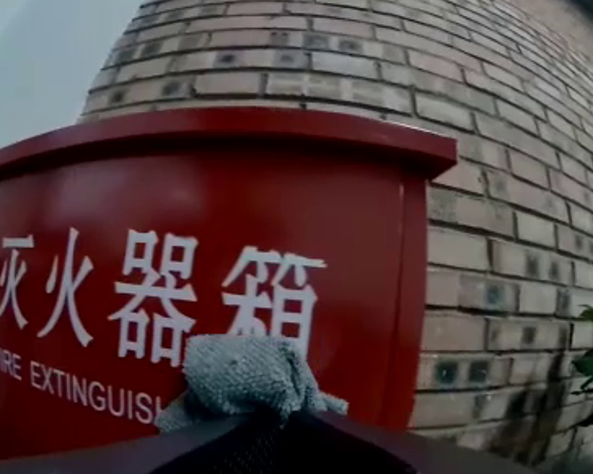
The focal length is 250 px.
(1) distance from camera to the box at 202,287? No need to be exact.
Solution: 11 cm
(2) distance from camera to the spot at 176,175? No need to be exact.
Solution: 12 cm
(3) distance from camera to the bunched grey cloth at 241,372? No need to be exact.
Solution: 9 cm
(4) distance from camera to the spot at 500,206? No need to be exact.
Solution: 35 cm
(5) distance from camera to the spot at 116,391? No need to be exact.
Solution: 10 cm
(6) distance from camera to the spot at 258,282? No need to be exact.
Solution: 11 cm
